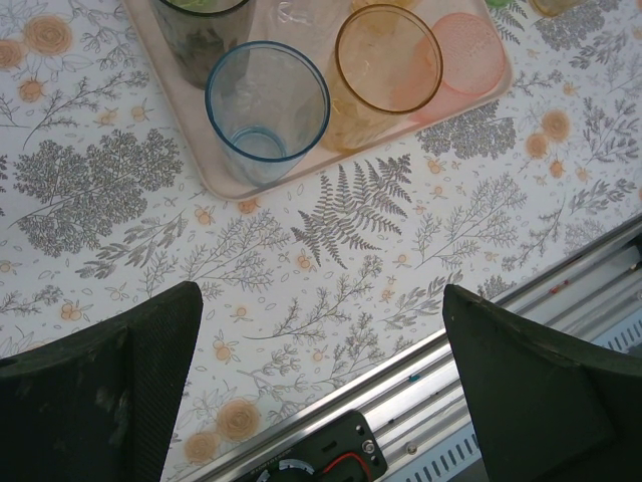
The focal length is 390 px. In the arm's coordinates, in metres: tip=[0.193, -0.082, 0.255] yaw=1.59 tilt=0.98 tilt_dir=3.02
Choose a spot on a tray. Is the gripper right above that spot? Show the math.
Tray: pixel (186, 97)
Spot straight below the gripper: (270, 285)
Offset right in the picture ~ -0.087 m
Offset up in the picture ~ 0.183 m
Picture right, in the arm's axes = (cos(yaw), sin(yaw)) = (cos(1.59), sin(1.59)) = (-0.019, 1.000)
Picture up, in the arm's axes = (-sin(yaw), cos(yaw)) = (-1.000, -0.019)
Move = offset right * picture right + offset up * picture up = -0.087 * (-0.019, 1.000) + 0.183 * (-1.000, -0.019) = (-0.181, -0.090) m
New position = tip + move = (0.193, -0.082) + (-0.181, -0.090) = (0.012, -0.172) m
Distance to move = sqrt((-0.181)**2 + (-0.090)**2) = 0.202 m
Lined up (within 0.02 m)? 0.202 >= 0.02, so no
